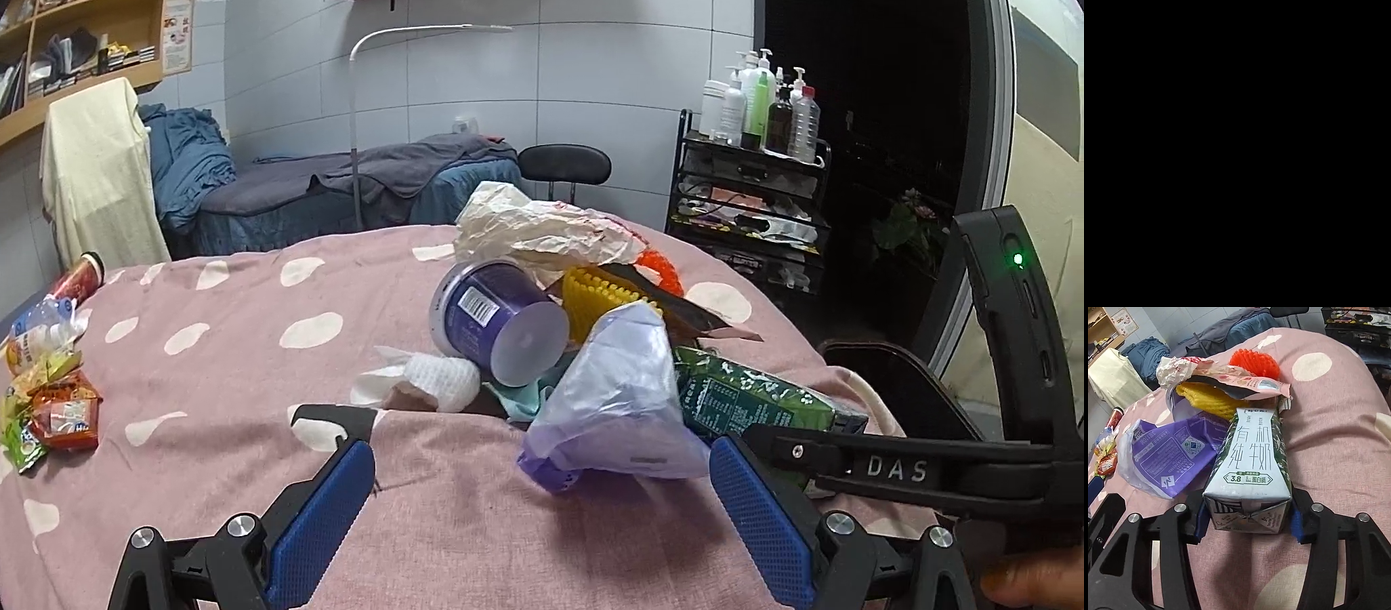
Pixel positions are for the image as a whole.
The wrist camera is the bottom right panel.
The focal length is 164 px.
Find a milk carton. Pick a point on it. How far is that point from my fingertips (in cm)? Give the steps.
Where the fingertips would meet: pixel (1250, 482), depth: about 12.9 cm
Milk carton: pixel (1253, 462), depth: about 9.3 cm
Forward = object depth - fingertip depth = 9.3 - 12.9 = -3.6 cm
Right of the fingertips: about 0.2 cm
Down from the fingertips: about -2.2 cm
Distance = sqrt(forward^2 + right^2 + down^2) = sqrt((-3.6)^2 + 0.2^2 + (-2.2)^2) = 4.2 cm
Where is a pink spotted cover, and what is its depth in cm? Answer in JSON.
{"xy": [1338, 424], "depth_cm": 13.3}
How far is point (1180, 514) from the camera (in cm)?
7.0
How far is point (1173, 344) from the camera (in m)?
2.36
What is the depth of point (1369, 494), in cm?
9.3
